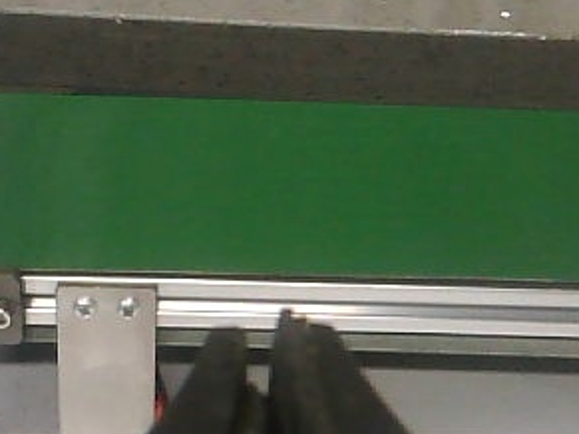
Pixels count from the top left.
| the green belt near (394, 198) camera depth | 386 millimetres. |
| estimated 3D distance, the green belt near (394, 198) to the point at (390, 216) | 15 millimetres. |
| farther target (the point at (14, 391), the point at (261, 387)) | The point at (14, 391). |
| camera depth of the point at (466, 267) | 345 millimetres. |
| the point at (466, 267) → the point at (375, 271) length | 33 millimetres. |
